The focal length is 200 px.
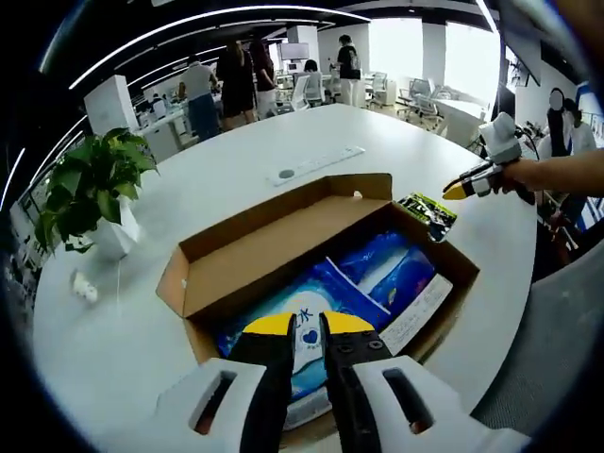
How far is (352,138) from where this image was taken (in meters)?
0.63

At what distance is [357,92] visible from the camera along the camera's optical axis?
3.07 meters

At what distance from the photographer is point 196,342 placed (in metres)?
0.14

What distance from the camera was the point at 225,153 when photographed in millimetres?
641

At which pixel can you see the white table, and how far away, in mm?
(189, 179), 539 mm

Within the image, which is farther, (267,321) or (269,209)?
(269,209)

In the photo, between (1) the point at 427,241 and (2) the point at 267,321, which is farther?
(1) the point at 427,241

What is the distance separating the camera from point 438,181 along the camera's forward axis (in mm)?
431

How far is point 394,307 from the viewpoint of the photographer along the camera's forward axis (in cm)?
18.8

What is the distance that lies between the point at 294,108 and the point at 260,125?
1835 mm

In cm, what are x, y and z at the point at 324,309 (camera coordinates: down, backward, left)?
(8.8, -19.5, -1.5)

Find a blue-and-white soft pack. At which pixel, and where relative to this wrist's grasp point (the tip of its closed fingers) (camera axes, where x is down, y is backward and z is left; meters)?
[311, 354], offset (0.081, -0.049, -0.005)

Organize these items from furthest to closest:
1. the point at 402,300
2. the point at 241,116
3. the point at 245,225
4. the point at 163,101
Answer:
the point at 163,101 → the point at 241,116 → the point at 245,225 → the point at 402,300

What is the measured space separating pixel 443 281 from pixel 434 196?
0.27 m

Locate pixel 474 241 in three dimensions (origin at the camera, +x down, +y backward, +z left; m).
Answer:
(0.032, -0.293, -0.325)

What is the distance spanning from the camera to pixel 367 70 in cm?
409.4

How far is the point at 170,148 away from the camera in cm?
224.5

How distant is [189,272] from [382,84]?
4997 millimetres

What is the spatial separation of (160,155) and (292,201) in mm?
3001
